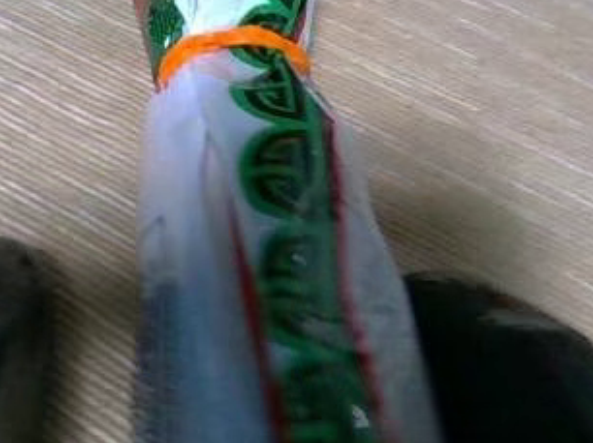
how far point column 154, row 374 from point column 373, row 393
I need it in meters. 0.022m
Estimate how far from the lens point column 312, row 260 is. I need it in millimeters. 81mm
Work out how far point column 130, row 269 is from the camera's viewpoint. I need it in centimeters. 9.9cm
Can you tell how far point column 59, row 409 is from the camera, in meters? 0.088m
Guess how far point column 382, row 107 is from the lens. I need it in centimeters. 12.4cm
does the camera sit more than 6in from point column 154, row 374 no
